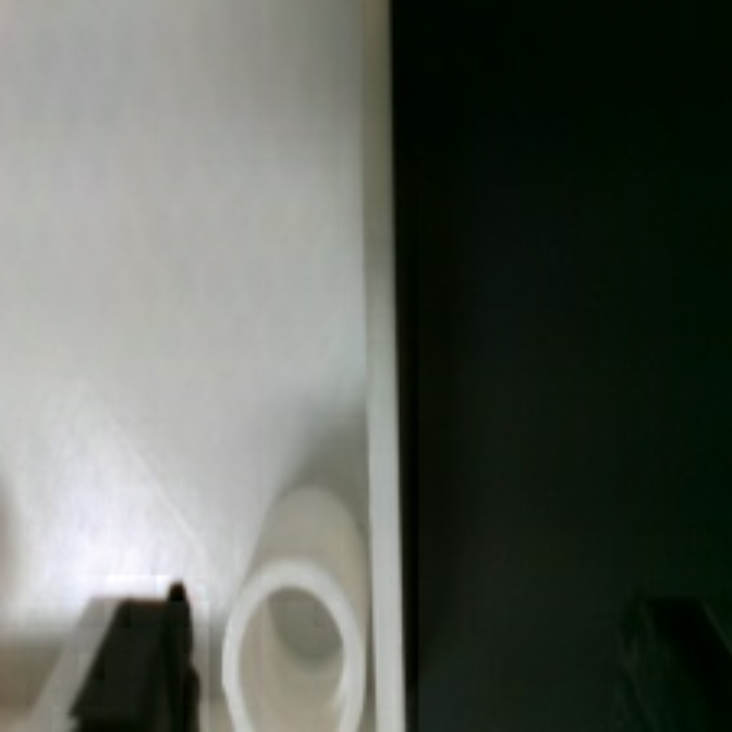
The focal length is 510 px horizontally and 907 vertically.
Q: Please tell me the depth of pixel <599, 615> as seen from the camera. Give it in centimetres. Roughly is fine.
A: The camera is 15 cm from pixel <599, 615>.
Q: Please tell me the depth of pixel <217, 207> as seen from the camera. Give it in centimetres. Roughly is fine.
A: The camera is 14 cm from pixel <217, 207>.
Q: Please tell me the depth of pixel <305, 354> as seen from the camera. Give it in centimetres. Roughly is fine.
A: The camera is 14 cm from pixel <305, 354>.
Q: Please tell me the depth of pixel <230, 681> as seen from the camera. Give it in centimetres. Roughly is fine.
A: The camera is 12 cm from pixel <230, 681>.
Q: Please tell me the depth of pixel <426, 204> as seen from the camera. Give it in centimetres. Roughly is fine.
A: The camera is 13 cm from pixel <426, 204>.
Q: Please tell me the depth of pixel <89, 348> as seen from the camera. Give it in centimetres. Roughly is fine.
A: The camera is 14 cm from pixel <89, 348>.
